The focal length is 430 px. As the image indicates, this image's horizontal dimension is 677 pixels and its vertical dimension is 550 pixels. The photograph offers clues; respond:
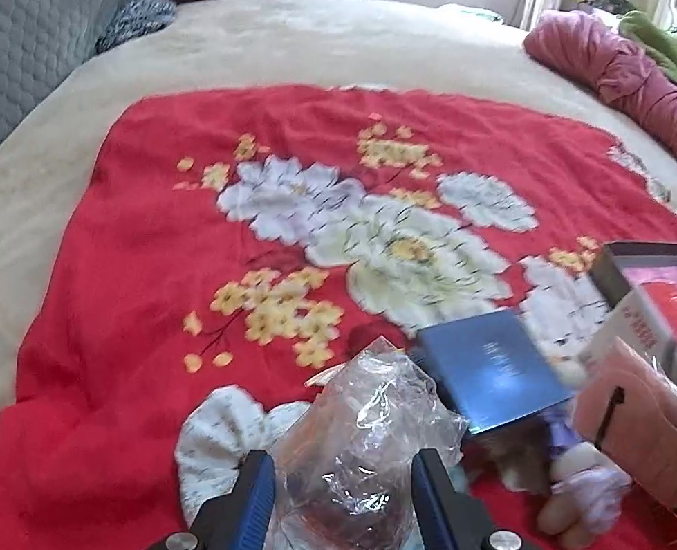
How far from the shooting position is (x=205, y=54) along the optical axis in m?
0.792

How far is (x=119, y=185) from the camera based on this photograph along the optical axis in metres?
0.412

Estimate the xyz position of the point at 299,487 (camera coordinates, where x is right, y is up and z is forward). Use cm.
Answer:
(-1.2, -6.0, 10.9)

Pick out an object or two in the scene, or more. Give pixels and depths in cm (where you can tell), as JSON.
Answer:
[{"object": "crumpled clear plastic bag", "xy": [364, 456]}, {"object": "red floral blanket", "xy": [128, 256], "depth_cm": 33.2}]

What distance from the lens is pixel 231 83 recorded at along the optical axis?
65.2 centimetres

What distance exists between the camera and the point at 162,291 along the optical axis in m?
0.307

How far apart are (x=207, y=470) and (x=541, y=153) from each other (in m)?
0.595

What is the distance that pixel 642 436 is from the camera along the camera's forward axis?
0.427ft

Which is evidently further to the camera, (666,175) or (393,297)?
(666,175)

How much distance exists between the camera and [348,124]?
53.4 cm

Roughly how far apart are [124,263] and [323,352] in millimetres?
184

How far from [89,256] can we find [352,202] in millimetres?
253

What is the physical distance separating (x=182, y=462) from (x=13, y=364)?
0.184 metres

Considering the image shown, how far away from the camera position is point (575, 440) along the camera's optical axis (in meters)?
0.222

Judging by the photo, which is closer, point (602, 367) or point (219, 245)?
point (602, 367)

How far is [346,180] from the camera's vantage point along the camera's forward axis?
0.452 metres

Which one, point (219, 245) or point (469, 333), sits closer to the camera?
point (469, 333)

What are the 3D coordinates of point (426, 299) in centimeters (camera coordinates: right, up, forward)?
(7.0, -1.9, 33.3)
